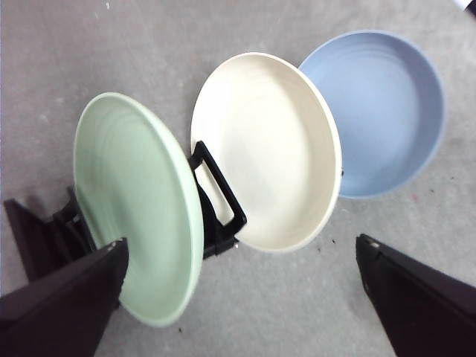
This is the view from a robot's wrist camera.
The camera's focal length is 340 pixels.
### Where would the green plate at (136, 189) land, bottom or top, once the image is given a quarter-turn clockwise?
Top.

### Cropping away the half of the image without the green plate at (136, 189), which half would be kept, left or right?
Left.

